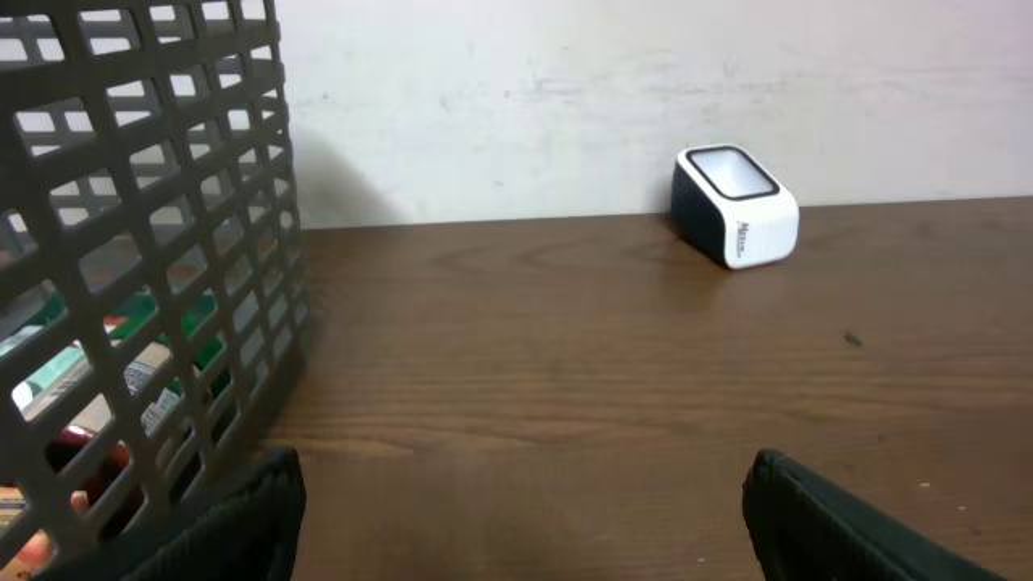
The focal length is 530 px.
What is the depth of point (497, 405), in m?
0.353
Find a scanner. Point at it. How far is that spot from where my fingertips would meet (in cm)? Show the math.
Where the fingertips would meet: at (514, 476), depth ≈ 9.5 cm
Scanner: at (736, 207), depth ≈ 48.2 cm
Ahead = object depth - fingertip depth = 48.2 - 9.5 = 38.7 cm
Right of the fingertips ≈ 20.1 cm
Down from the fingertips ≈ -11.0 cm
Distance = √(ahead² + right² + down²) = √(38.7² + 20.1² + (-11.0)²) = 45.0 cm
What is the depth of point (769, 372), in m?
0.378
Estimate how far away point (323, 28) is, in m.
0.500
